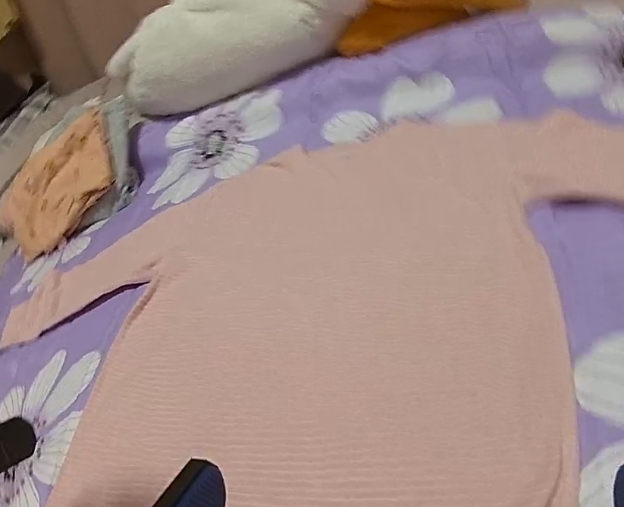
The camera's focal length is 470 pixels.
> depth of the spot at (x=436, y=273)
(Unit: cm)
I'd say 31.3 cm.
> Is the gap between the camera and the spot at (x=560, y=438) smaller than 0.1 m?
no
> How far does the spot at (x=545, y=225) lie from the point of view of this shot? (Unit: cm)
Maybe 31.2 cm.
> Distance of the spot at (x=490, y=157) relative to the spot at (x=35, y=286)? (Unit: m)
Close to 0.691 m.
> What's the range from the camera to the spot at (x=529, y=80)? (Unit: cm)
Looks like 50.8 cm.
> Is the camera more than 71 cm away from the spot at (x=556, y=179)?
no
